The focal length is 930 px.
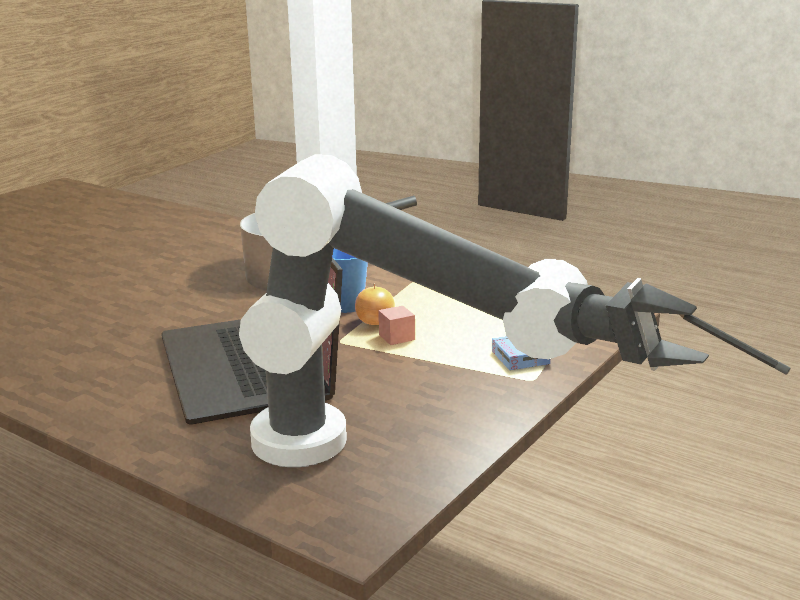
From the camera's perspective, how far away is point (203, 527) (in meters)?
2.185

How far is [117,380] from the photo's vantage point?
1506mm

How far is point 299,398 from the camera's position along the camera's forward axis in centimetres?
125.1

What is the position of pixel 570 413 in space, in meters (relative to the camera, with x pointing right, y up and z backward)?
(0.485, -0.323, -2.652)

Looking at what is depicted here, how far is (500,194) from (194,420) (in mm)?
3217

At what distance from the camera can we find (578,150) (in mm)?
4972

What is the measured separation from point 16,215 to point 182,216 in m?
0.424

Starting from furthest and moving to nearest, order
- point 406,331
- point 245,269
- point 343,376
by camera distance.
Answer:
point 245,269 → point 406,331 → point 343,376

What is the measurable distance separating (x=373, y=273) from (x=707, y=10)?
10.557 ft

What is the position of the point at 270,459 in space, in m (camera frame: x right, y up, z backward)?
(-0.176, -0.216, -1.264)

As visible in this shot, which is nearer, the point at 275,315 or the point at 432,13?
the point at 275,315

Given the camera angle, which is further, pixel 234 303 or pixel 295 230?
pixel 234 303

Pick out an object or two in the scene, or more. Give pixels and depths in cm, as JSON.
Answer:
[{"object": "pencil", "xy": [737, 343], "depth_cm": 106.1}]

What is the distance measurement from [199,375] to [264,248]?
0.398 metres

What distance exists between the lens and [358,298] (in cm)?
167.1

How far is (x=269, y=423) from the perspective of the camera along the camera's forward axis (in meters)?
1.304

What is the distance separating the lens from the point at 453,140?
17.335 ft

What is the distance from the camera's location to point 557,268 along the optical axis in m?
1.262
